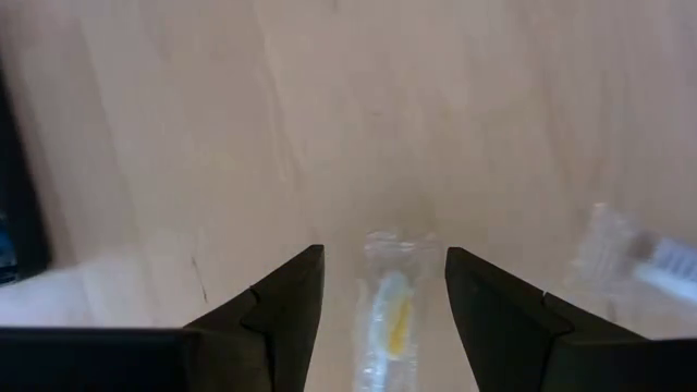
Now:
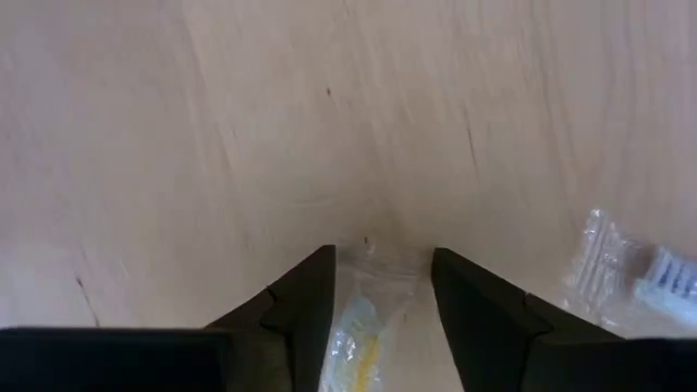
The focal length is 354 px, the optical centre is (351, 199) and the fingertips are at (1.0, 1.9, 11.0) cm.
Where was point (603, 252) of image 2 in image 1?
[608, 239]
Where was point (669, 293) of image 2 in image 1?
[670, 275]
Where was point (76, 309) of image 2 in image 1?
[190, 286]
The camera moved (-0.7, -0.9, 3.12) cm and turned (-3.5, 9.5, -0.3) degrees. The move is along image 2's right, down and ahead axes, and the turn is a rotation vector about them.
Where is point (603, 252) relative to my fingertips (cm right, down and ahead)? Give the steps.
In image 1: (608, 239)
Lens distortion: small
Without the rotation = (608, 239) rotated by (3.5, -9.5, 0.3) degrees = (526, 215)
Disparity in x = 526 − 603 = -77 px
Pixels from centre = 526 − 351 = 175 px
Depth = (focal length × move right − pixels from centre × move ahead) ÷ disparity = (354 × (-0.7) − 175 × 3.12) ÷ (-77) = (-247.8 − 546) ÷ (-77) = -793.8 ÷ (-77) = 10.3 cm
Right of the camera = (x − centre x) × depth ÷ focal length = (603 − 351) × 10.3 ÷ 354 = 7.3 cm
Down from the camera = (y − centre y) × depth ÷ focal length = (252 − 199) × 10.3 ÷ 354 = 1.5 cm
From the fingertips = (right, down, depth) − fingertips = (7.3, 1.5, 10.3) − (1.0, 1.9, 11.0) = (6.3, -0.4, -0.7) cm
Between the fingers? no
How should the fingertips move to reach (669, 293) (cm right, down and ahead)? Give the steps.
In image 1: (670, 275)
Lens distortion: small
Without the rotation = (670, 275) rotated by (3.5, -9.5, 0.3) degrees = (574, 246)
Disparity in x = 574 − 669 = -95 px
Pixels from centre = 574 − 351 = 223 px
Depth = (focal length × move right − pixels from centre × move ahead) ÷ disparity = (354 × (-0.7) − 223 × 3.12) ÷ (-95) = (-247.8 − 695.76) ÷ (-95) = -943.56 ÷ (-95) = 9.9 cm
Right of the camera = (x − centre x) × depth ÷ focal length = (669 − 351) × 9.9 ÷ 354 = 8.9 cm
Down from the camera = (y − centre y) × depth ÷ focal length = (293 − 199) × 9.9 ÷ 354 = 2.6 cm
From the fingertips = (right, down, depth) − fingertips = (8.9, 2.6, 9.9) − (1.0, 1.9, 11.0) = (7.9, 0.7, -1.1) cm
Between the fingers? no
